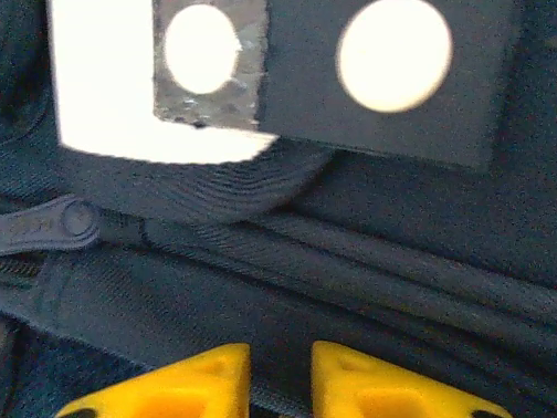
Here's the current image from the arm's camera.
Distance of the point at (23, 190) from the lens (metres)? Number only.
0.107

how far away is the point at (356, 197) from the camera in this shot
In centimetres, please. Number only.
7.7

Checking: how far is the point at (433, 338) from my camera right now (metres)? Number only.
0.076

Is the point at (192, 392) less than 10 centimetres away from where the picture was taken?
Yep.

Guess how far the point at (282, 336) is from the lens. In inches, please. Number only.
3.3

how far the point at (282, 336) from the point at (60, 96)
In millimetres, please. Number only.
65

